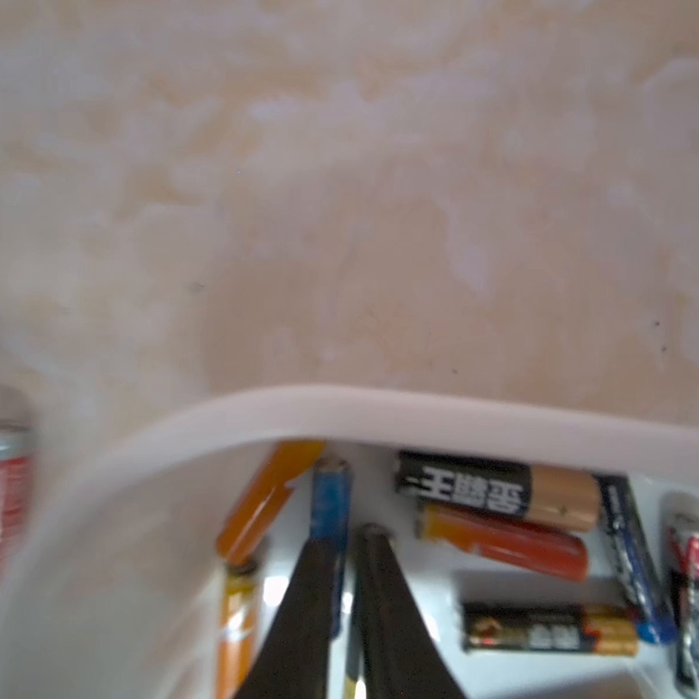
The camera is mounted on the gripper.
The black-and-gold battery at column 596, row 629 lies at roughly 10.3 cm from the camera.
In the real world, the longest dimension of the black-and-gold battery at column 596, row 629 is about 4.4 cm.
